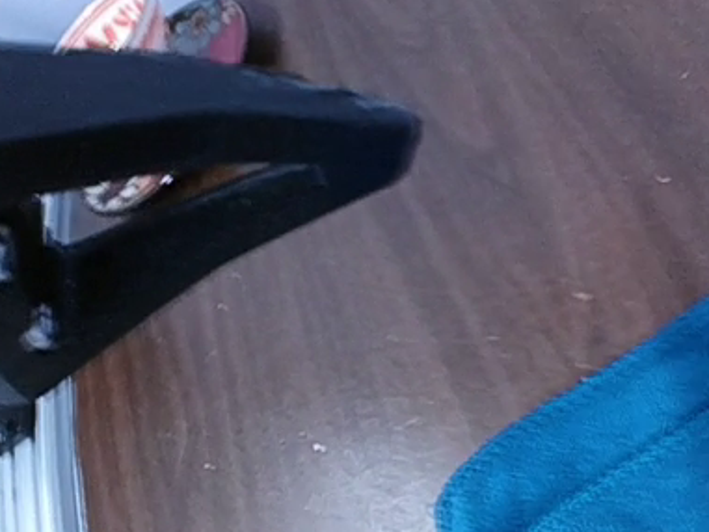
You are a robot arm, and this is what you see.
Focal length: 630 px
Relative to the camera, the point at (216, 460) sits at a depth of 0.266 m.
The z-distance from the camera to the point at (531, 144) is 0.232 m.
The estimated depth of the point at (698, 432) from the camera is 0.154 m.
Going straight from the point at (216, 460) to the point at (531, 144) covers 0.188 m.
Along the camera's viewing axis, the point at (75, 395) is 0.348 m out.
Measured from the camera, the point at (268, 482) is 0.245 m away.
The point at (75, 465) has a depth from the camera of 0.327 m.
